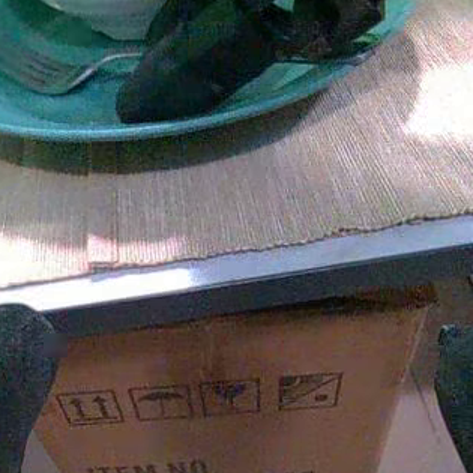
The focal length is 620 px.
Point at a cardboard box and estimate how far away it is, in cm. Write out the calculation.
Position in the image: (222, 436)
Endpoints: (56, 462), (391, 417)
Span in the image = sqrt((391 - 56)**2 + (462 - 417)**2) = 338 px
True span ~ 30.0 cm
Distance = focal length * true span / span in the image = 620 * 30.0 / 338 = 55.0 cm
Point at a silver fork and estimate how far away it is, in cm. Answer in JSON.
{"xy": [42, 74], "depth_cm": 27.7}
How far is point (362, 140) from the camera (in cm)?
23.0
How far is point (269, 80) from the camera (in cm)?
24.2
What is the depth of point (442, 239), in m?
0.19
